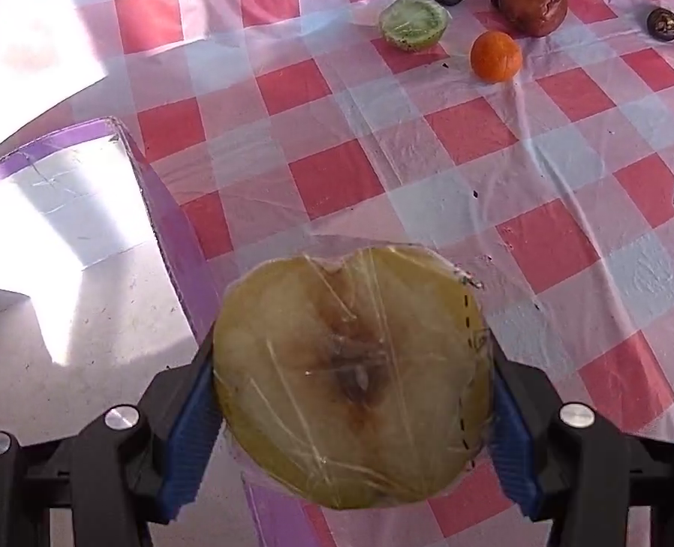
I need to know if the spot at <591, 148> is closer than 20 centimeters to the camera.
a) Yes b) No
=> b)
Check whether the distance from the camera to the spot at <559, 49> exceeds 60 centimeters.
a) No b) Yes
=> a)
How far from the spot at <330, 503> is the spot at <543, 402>?
a) 5 centimeters b) 8 centimeters
=> a)
How far is the spot at <89, 259> from where the picture was taken?
a) 15 centimeters b) 32 centimeters
=> b)
What's the range from the camera to the spot at <277, 224>?
a) 47 centimeters b) 32 centimeters
=> b)
Which is closer: the spot at <543, 402>, the spot at <101, 211>?
a) the spot at <543, 402> b) the spot at <101, 211>
=> a)
Looking at this photo, what's the depth of the spot at <330, 503>?
a) 14 centimeters b) 9 centimeters
=> b)
